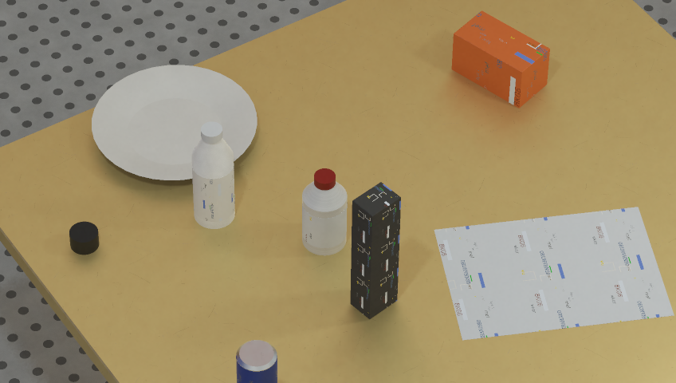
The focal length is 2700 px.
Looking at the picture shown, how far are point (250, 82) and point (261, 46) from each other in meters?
0.081

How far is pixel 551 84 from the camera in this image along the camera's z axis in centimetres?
403.8

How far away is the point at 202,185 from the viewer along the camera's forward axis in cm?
376.7

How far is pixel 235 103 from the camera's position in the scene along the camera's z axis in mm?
3982

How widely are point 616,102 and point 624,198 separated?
198mm

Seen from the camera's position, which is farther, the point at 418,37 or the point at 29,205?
the point at 418,37

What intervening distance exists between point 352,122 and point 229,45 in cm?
111.7

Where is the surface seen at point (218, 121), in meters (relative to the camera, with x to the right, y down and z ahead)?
(-0.175, -0.103, 3.971)

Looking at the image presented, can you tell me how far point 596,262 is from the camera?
3.785 meters

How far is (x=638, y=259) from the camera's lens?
379.0cm

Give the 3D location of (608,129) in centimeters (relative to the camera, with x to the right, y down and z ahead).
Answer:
(39.8, -9.1, 397.2)

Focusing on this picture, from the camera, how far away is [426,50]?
160.95 inches

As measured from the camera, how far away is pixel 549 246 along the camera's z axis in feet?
12.489

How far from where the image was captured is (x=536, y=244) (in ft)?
12.496

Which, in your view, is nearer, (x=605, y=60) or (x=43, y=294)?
(x=43, y=294)

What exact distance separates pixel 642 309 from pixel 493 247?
23.1cm

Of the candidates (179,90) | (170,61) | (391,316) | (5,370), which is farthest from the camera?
(170,61)
